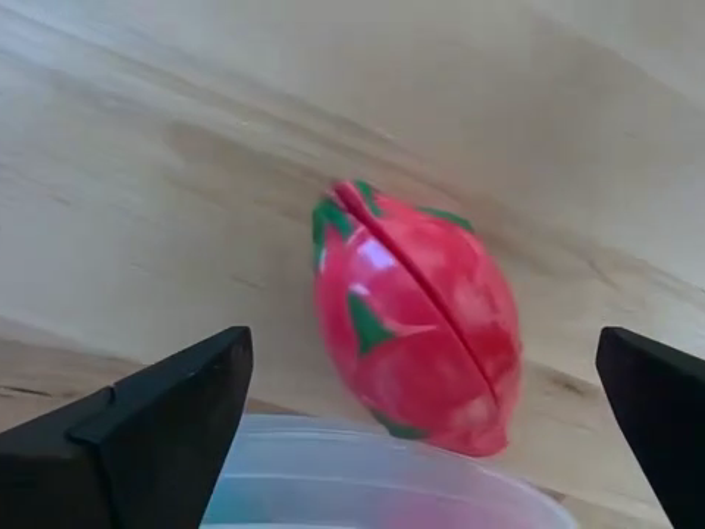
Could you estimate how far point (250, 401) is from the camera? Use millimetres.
161 mm.
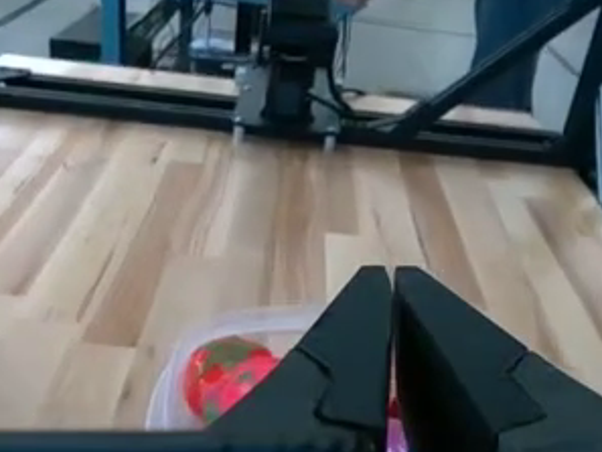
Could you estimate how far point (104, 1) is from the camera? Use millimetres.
1754 mm.
